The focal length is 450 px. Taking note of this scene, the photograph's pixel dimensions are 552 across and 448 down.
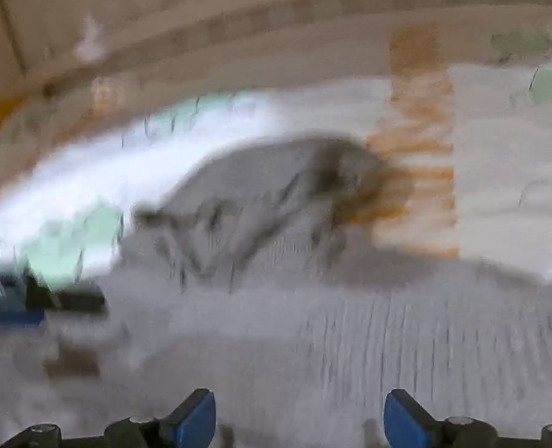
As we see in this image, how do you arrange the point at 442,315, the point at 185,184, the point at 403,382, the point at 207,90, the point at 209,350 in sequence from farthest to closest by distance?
the point at 207,90 > the point at 185,184 > the point at 209,350 > the point at 442,315 > the point at 403,382

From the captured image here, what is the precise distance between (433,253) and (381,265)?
1.51 inches

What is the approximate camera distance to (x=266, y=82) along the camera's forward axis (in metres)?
0.834

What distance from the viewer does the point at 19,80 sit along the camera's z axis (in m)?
1.311

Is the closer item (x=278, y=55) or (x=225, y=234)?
(x=225, y=234)

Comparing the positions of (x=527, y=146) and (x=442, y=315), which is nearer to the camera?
(x=442, y=315)

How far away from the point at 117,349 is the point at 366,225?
20.8cm

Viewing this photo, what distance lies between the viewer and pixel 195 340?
0.272 meters

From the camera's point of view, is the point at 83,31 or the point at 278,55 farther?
the point at 83,31

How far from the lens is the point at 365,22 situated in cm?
94.4

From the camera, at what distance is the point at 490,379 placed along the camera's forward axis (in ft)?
0.585

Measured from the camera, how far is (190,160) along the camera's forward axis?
61.3 centimetres

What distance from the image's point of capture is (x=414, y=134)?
0.476 m

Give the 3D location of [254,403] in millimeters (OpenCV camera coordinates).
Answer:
(-11, 89, 213)

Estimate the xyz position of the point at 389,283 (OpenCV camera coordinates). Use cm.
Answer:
(6.9, 3.5, 26.7)

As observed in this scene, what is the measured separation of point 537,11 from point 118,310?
961 millimetres

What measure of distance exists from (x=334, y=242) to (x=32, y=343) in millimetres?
253

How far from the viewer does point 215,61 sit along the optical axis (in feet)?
3.547

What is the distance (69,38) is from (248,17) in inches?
23.60

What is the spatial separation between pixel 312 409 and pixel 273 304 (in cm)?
9.1

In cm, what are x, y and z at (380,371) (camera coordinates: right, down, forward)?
(5.0, 7.0, 20.5)

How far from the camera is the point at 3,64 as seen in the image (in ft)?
4.115

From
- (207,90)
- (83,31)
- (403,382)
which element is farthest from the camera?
(83,31)
